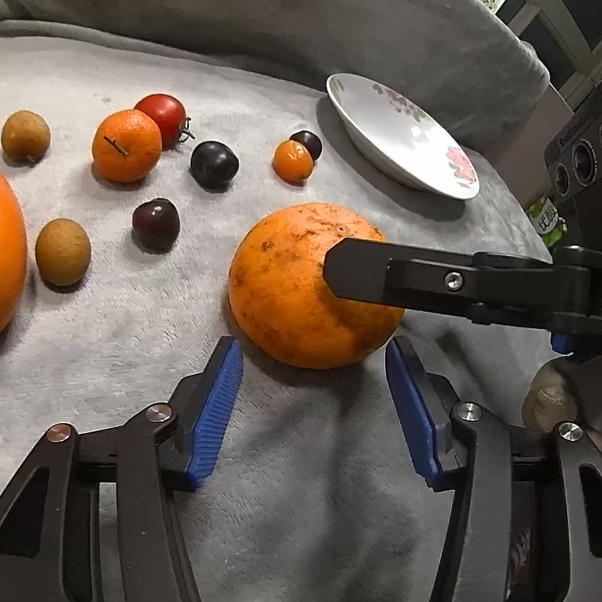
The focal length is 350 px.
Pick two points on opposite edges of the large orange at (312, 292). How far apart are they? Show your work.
True span ~ 6.3 cm
Opposite edges: (290, 207), (332, 367)
Apparent span = sqrt((332 - 290)**2 + (367 - 207)**2) = 165 px
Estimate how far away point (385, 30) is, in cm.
30.5
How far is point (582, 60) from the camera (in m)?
1.29
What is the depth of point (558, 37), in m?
1.17
